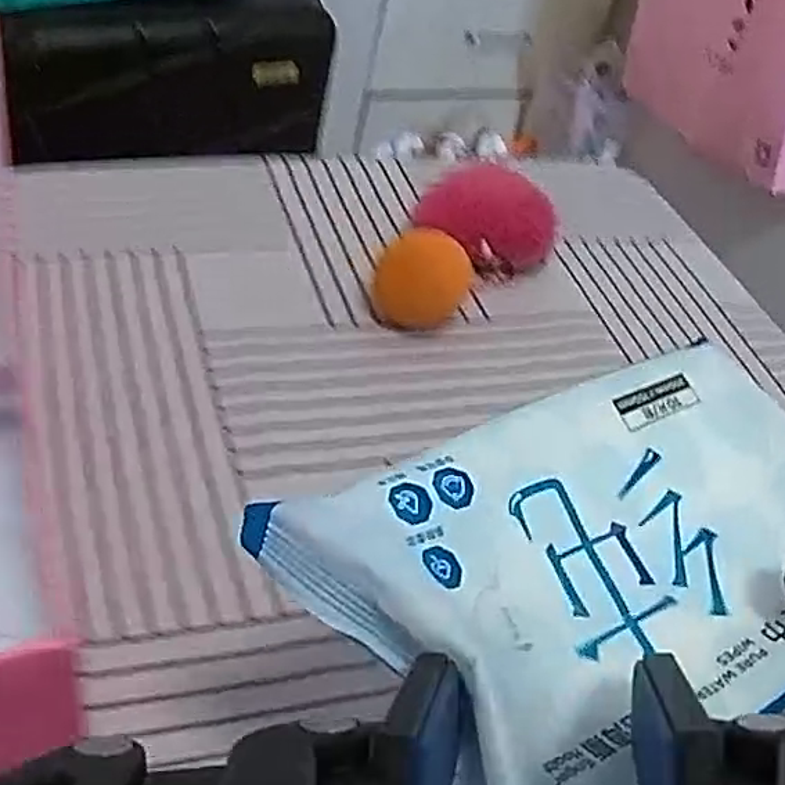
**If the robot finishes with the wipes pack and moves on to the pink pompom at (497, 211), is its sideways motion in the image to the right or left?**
left

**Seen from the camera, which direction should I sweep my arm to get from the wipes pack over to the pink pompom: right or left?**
left

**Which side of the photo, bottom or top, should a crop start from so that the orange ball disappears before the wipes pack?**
top

